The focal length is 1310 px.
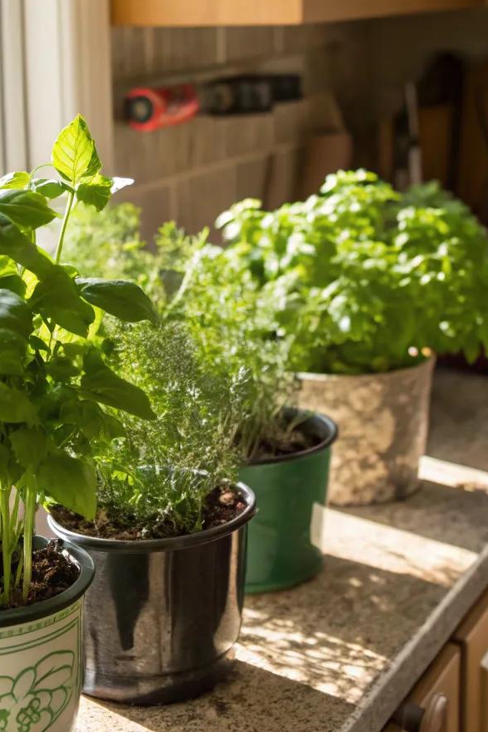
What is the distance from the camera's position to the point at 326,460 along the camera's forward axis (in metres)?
1.34

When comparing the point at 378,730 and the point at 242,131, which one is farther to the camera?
the point at 242,131

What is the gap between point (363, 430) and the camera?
59.1 inches

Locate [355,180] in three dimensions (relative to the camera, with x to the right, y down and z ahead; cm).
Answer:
(13, -22, 156)

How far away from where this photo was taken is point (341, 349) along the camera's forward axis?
1.52 m

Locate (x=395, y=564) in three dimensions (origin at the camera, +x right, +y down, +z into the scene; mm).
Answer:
(159, 208, 1400)

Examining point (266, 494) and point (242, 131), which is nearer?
point (266, 494)

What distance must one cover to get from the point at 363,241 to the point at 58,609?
689mm

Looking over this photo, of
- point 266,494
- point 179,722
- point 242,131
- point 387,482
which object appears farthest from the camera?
point 242,131

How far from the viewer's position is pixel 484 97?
2.76 metres

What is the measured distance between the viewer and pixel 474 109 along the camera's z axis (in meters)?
2.77

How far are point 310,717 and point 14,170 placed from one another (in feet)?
2.73

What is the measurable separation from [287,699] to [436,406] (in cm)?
89

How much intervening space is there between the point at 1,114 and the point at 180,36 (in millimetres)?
435

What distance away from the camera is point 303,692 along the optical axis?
1.14 m

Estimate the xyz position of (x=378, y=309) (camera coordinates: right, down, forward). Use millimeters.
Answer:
(144, -61, 1409)

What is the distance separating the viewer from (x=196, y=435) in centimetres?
108

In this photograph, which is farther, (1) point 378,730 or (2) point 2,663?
(1) point 378,730

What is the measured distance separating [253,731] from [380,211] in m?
0.71

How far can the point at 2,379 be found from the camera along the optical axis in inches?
34.5

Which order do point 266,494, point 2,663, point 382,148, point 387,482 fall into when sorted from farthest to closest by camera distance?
point 382,148 > point 387,482 > point 266,494 > point 2,663

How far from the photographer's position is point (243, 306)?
1349 millimetres

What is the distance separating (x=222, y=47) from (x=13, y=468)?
139 centimetres
